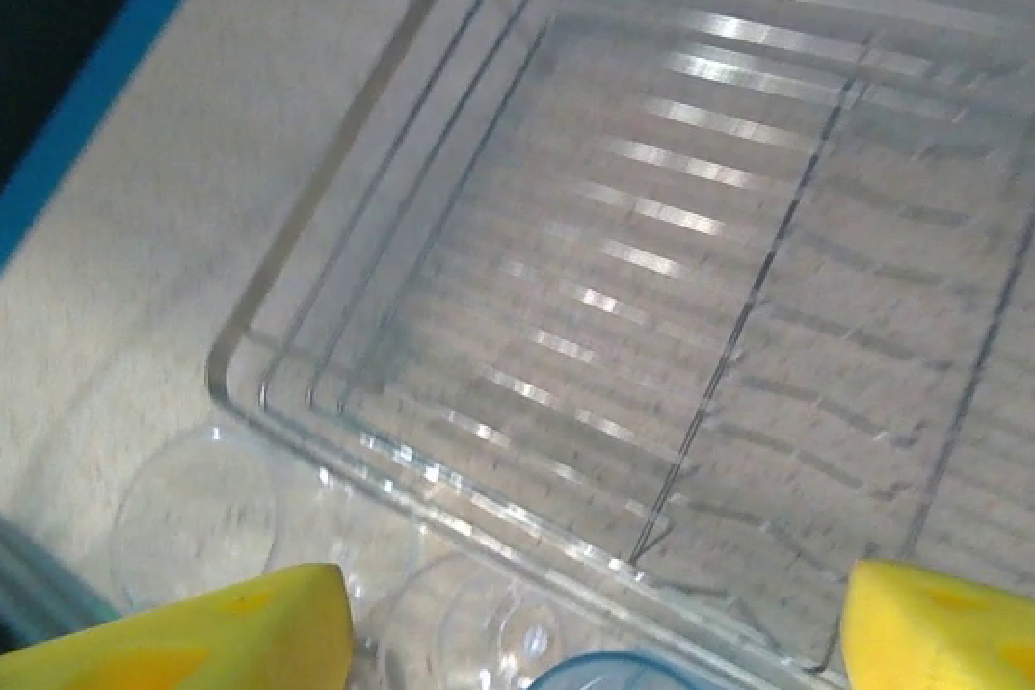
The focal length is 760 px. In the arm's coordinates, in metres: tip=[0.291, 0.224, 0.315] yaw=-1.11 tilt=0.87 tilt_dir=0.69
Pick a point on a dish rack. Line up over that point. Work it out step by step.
Dish rack: at (731, 253)
Where the gripper would land: (760, 616)
Gap right in the picture ≈ 0.002 m
Gap up in the picture ≈ 0.190 m
Picture right, in the arm's axes = (cos(yaw), sin(yaw)) = (cos(-1.11), sin(-1.11)) = (0.445, -0.896)
Picture up, in the arm's axes = (-sin(yaw), cos(yaw)) = (0.896, 0.445)
Move = gap right * picture right + gap up * picture up = 0.002 * (0.445, -0.896) + 0.190 * (0.896, 0.445) = (0.171, 0.083) m
Goal = tip + move = (0.291, 0.224) + (0.171, 0.083) = (0.462, 0.307) m
Distance to move = sqrt(0.171^2 + 0.083^2) = 0.190 m
Lined up before moving (within 0.02 m)? 0.190 >= 0.02, so no
